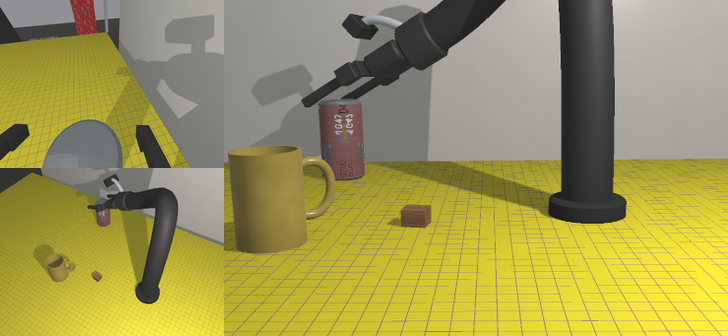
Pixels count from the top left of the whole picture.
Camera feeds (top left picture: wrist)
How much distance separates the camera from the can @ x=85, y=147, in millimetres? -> 89 millimetres.
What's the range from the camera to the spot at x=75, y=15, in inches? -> 58.6 inches.
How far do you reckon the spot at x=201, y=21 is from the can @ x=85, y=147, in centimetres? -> 27.0 centimetres.
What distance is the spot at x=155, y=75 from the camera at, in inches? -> 14.1 inches.
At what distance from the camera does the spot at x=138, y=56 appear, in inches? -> 17.9 inches.
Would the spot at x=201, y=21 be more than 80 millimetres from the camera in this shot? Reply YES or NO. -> YES.
